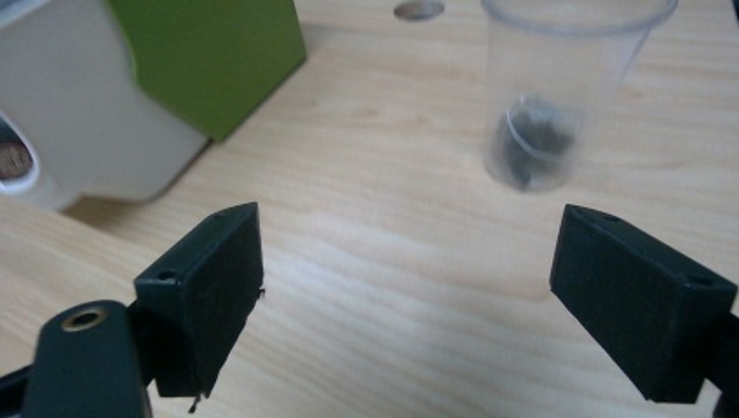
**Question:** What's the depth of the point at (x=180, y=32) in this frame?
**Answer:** 21.4 centimetres

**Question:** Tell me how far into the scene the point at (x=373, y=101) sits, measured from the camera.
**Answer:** 27.7 centimetres

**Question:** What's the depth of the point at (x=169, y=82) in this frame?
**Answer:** 21.7 centimetres

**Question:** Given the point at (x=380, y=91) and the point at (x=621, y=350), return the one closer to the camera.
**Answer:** the point at (x=621, y=350)

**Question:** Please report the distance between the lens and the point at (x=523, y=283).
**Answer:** 17.3 centimetres

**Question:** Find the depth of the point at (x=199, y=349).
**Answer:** 6.7 centimetres

